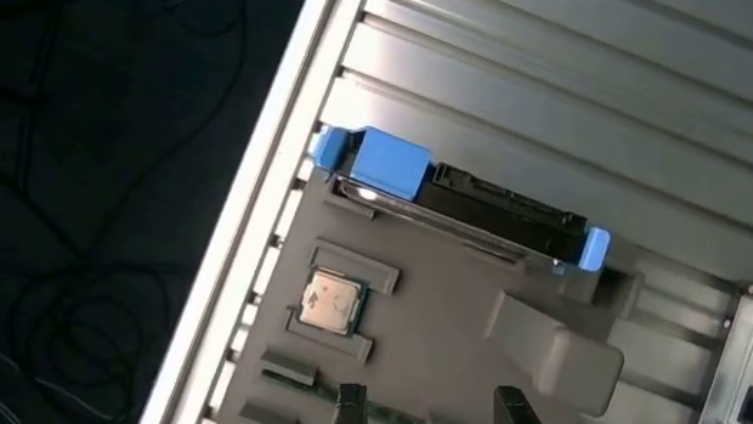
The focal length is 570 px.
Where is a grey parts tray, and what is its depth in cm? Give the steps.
Location: (458, 321)
Opposite edges: (262, 298), (576, 422)
Size in the image = √((576 - 262)² + (422 - 298)²) = 338 px
Actual size ≈ 21.8 cm
Depth = focal length × actual size / size in the image = 570 × 21.8 / 338 = 36.8 cm
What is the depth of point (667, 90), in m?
0.376
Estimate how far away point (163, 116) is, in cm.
117.7
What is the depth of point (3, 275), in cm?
117.1
